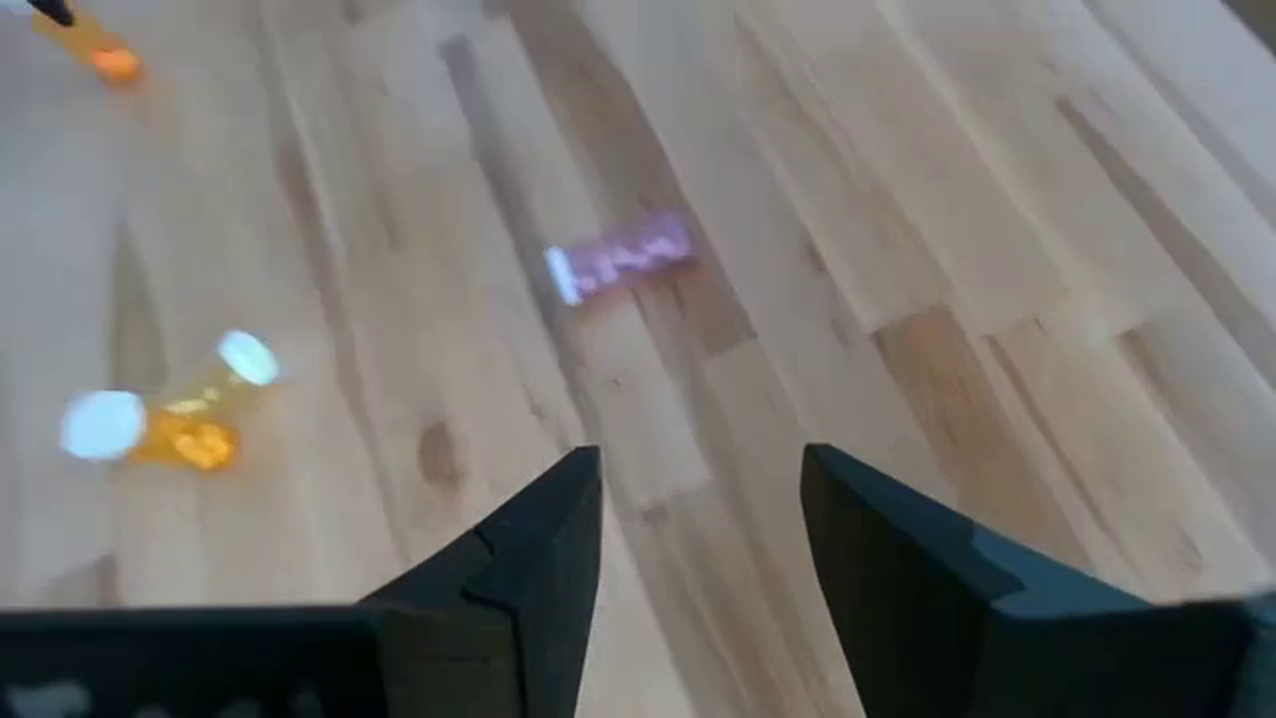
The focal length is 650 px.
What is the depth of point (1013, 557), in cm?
6.7
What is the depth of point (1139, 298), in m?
0.276
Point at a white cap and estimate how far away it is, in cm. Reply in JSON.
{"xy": [104, 419], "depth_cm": 24.5}
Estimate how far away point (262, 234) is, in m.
0.333
